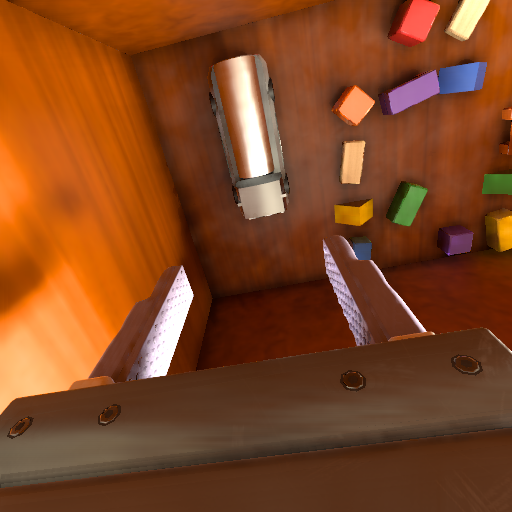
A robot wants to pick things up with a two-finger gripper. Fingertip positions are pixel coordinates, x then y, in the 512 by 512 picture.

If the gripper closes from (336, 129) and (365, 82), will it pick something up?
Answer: Yes

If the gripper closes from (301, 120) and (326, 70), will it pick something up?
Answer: No

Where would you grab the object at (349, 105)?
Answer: [[333, 92], [366, 119]]

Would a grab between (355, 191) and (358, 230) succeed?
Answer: Yes

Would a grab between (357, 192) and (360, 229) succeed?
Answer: Yes

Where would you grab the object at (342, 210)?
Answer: [[354, 195], [355, 227]]

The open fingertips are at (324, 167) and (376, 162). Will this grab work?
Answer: Yes

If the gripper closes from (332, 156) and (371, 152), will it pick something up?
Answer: Yes

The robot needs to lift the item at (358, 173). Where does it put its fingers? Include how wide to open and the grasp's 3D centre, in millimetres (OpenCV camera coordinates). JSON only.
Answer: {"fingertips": [[332, 162], [369, 161]], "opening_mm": 53, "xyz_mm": [140, -138, 426]}

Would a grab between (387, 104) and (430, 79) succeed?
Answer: No

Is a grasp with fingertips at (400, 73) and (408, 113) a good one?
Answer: Yes

